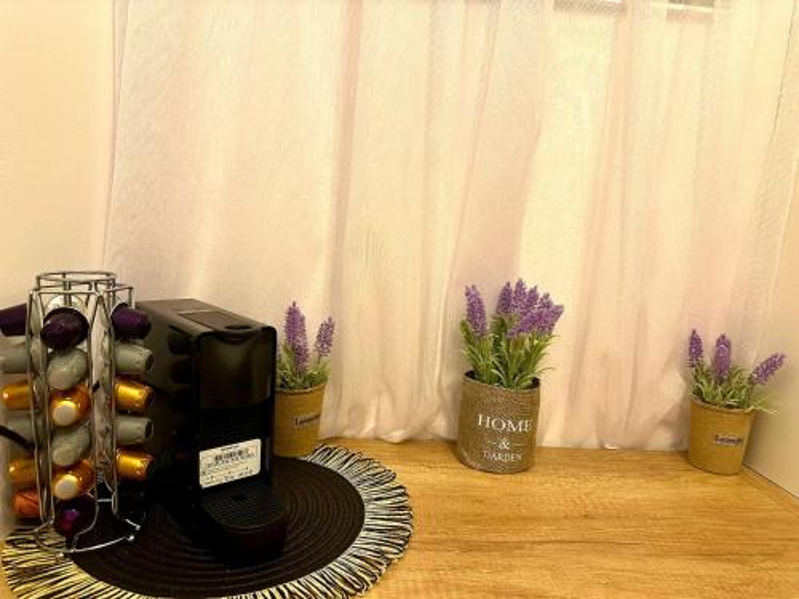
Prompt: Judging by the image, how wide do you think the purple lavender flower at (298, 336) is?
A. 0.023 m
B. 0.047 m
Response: A

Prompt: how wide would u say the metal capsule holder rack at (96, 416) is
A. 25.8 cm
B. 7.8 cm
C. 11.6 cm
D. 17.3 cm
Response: C

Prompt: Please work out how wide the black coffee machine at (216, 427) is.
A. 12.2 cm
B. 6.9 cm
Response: A

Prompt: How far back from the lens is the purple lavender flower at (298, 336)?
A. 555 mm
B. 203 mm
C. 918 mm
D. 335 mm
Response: C

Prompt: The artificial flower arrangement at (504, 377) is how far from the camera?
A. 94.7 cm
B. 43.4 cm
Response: A

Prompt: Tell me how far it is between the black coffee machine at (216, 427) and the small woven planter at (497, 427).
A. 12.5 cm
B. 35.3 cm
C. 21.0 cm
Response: B

